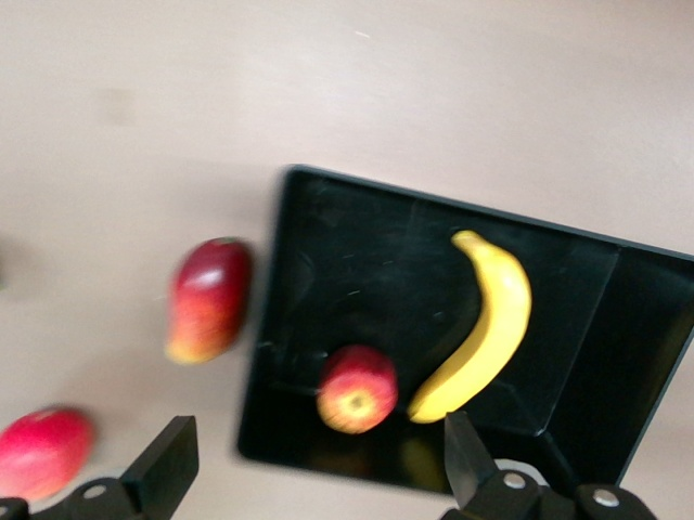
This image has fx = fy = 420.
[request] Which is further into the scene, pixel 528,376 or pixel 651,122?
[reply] pixel 528,376
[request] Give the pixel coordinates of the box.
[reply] 358,271
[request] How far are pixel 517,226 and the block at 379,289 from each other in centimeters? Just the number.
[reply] Not in this picture.
